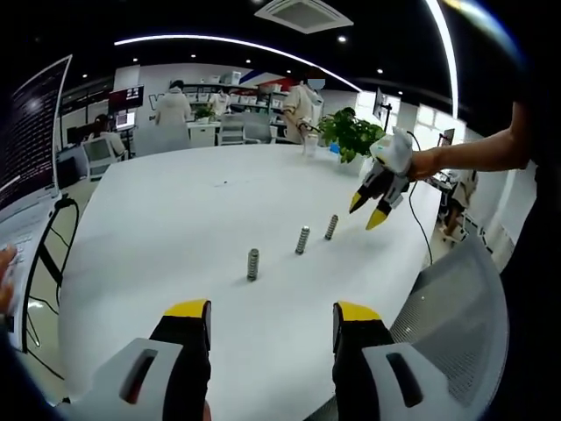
1. What distance separates the surface at <188, 144> from the camera in m? Tell me briefly.
The depth of the surface at <188, 144> is 1.22 metres.
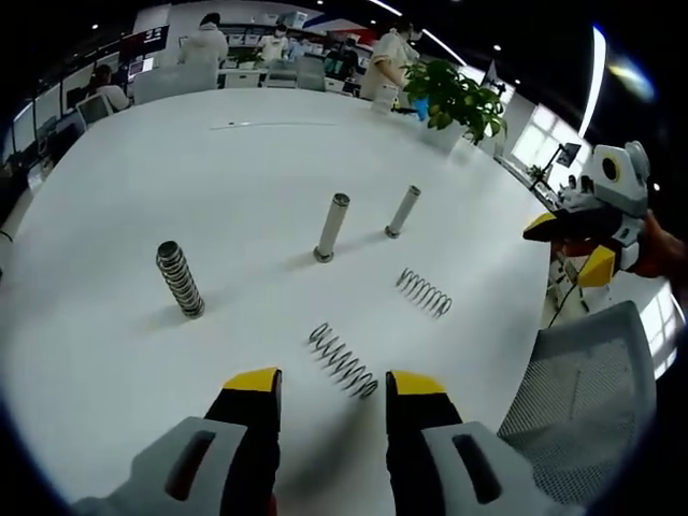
2. What distance separates the surface at <499, 158> from the camera in m? Tell me briefly.
The depth of the surface at <499, 158> is 2.35 metres.
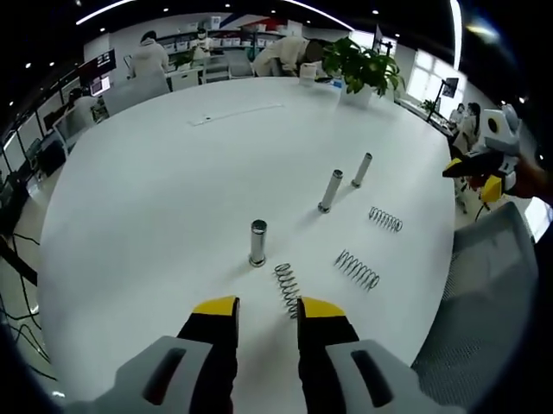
3. What distance separates the surface at <408, 220> from the camera in m? Tell me briefly.
The depth of the surface at <408, 220> is 0.23 metres.
